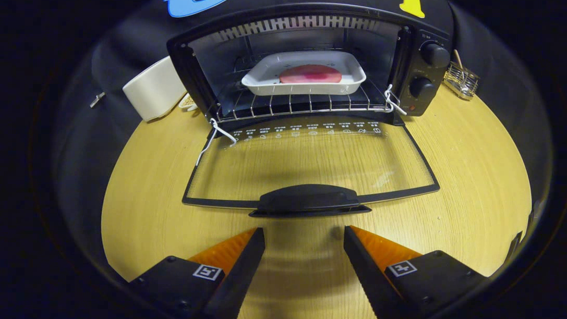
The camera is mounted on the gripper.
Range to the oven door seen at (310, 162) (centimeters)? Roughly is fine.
21 cm
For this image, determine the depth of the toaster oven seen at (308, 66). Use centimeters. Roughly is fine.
21 cm
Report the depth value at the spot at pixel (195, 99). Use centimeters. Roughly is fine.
20 cm
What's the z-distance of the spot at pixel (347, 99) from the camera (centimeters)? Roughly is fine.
20 cm
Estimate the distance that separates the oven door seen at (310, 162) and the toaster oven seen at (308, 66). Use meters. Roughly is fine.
0.16 m
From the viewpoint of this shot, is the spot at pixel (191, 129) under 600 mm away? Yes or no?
Yes
